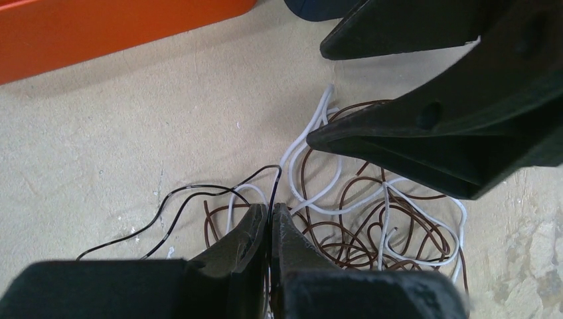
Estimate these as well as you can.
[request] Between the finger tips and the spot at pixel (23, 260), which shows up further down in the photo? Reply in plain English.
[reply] In the photo, the spot at pixel (23, 260) appears further down.
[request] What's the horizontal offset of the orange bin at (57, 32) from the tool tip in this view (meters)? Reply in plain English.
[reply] The side offset from the fingertips to the orange bin works out to 0.101 m to the left.
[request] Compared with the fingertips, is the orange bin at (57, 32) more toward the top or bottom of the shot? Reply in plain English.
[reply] The orange bin at (57, 32) is nearer the top of the shot than the fingertips.
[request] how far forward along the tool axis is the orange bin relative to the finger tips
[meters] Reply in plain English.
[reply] The fingertips would draw even with the orange bin after a forward move of 0.054 m.
